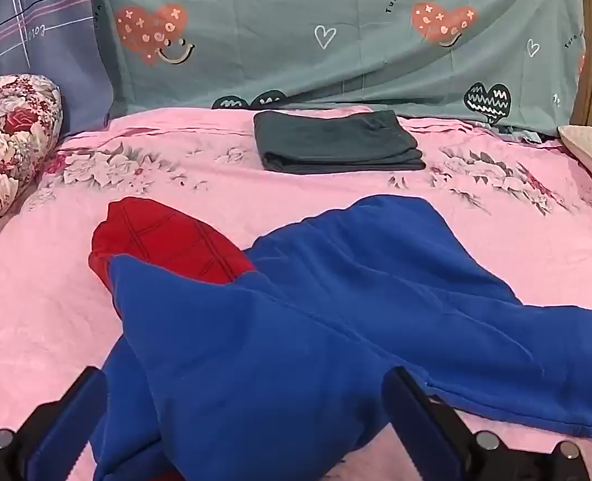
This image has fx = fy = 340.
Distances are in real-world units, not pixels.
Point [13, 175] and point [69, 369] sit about 38.6 cm from each other.
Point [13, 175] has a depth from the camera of 38.8 cm.
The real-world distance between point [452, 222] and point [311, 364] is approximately 29.4 cm.
